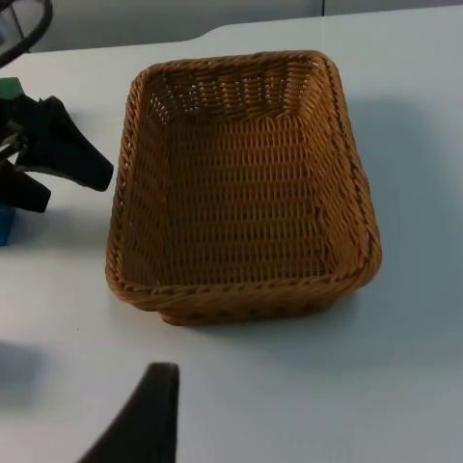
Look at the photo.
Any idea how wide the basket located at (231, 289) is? Around 0.20 m
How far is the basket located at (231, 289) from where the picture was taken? Around 0.40 m
